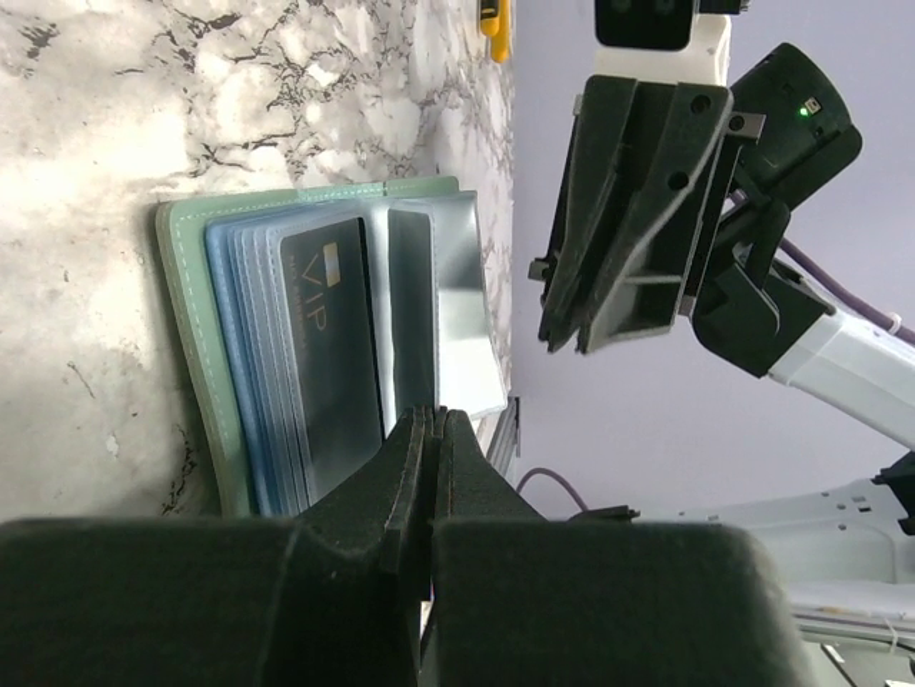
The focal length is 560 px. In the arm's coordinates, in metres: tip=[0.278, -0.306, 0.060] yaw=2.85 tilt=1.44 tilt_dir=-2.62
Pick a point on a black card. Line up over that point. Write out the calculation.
Black card: at (325, 265)
Spot straight below the gripper: (337, 417)
Gap right in the picture ≈ -0.008 m
Gap up in the picture ≈ 0.041 m
Picture right, in the arm's axes = (cos(yaw), sin(yaw)) = (cos(2.85), sin(2.85)) = (-0.958, 0.287)
Picture up, in the arm's axes = (-sin(yaw), cos(yaw)) = (-0.287, -0.958)
Move = gap right · picture right + gap up · picture up = -0.008 · (-0.958, 0.287) + 0.041 · (-0.287, -0.958) = (-0.004, -0.042) m
Goal = tip + move = (0.278, -0.306) + (-0.004, -0.042) = (0.274, -0.348) m
Distance to move = √((-0.004)² + (-0.042)²) = 0.042 m
Lined up before the move (within 0.02 m)? 0.042 ≥ 0.02, so no
